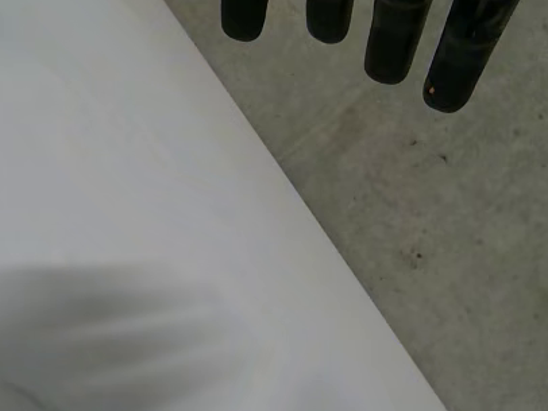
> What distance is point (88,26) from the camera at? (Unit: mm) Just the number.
500
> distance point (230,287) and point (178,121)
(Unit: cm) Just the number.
21.1
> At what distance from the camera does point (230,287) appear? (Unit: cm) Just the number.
38.1
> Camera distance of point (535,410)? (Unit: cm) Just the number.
58.0
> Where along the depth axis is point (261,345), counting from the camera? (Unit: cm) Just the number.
36.2
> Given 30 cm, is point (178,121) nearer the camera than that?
No.
